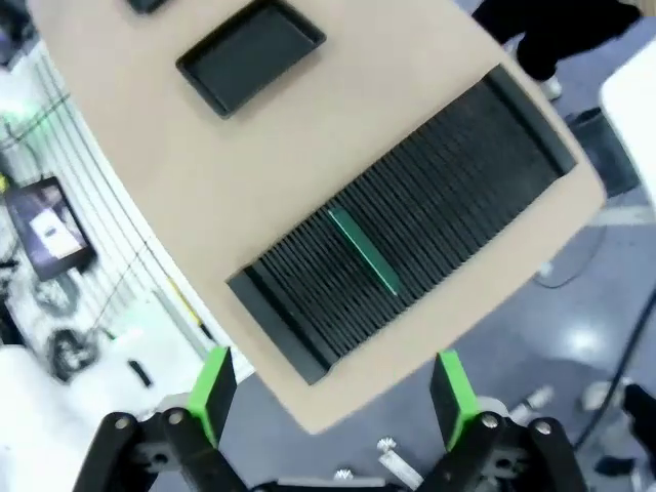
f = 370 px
**I'm wondering whether the rack located at (x=410, y=226) is less wide than 36 centimeters.**
yes

**Where along the depth axis is the BCB located at (x=364, y=249), counting from the camera (centimetres)?**
44.7 centimeters

**Say the depth of the rack located at (x=410, y=226). Measure in centimetres.**
46.7 centimeters

